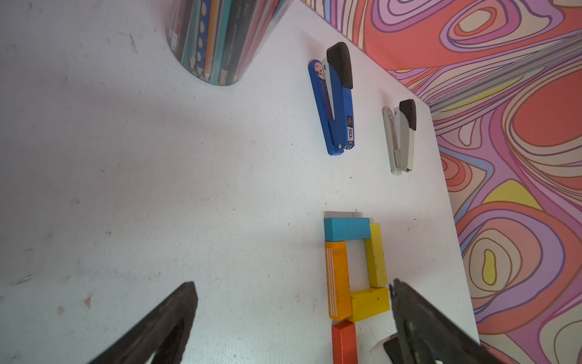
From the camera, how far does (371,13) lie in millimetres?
422

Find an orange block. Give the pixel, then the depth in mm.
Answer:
[337, 278], 259 mm

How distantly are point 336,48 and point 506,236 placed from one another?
68.6 centimetres

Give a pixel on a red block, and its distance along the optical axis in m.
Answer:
(345, 343), 0.250 m

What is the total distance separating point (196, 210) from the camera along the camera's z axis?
0.185 m

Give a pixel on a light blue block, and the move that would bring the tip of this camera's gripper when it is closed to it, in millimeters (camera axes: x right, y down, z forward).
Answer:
[346, 228], offset (76, 14, 187)

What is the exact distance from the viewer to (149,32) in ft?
0.629

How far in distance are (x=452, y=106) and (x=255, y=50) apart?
2.578 feet

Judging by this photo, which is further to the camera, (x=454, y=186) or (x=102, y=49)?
(x=454, y=186)

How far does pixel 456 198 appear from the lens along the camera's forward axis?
2.165 feet

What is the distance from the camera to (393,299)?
9.4 cm

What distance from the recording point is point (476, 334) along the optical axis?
54.4cm

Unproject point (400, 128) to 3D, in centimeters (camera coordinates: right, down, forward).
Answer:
(23.0, -10.1, 43.2)

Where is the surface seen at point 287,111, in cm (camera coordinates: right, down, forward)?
(-0.6, -8.8, 28.2)

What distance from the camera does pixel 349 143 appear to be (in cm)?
29.8

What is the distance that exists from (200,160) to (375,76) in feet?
1.478

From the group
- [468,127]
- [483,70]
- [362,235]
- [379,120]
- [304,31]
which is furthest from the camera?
[468,127]

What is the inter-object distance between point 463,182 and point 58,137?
878 millimetres

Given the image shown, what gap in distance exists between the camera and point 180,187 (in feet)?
0.594

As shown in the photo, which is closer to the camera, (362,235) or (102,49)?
(102,49)
